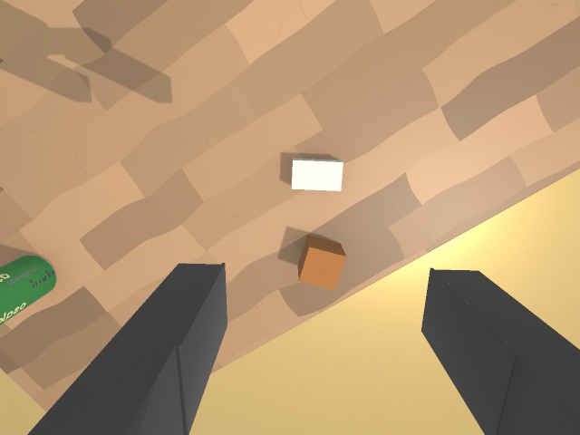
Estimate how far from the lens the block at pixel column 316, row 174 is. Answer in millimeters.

The block at pixel column 316, row 174 sits about 345 mm away.

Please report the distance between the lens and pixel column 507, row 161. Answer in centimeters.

36.5 cm from the camera.

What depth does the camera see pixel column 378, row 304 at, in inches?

It's 44.5 in away.

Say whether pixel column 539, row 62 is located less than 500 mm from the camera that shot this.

yes

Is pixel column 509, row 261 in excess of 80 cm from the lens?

yes

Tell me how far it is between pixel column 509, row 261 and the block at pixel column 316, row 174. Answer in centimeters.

It comes to 104.9 cm.

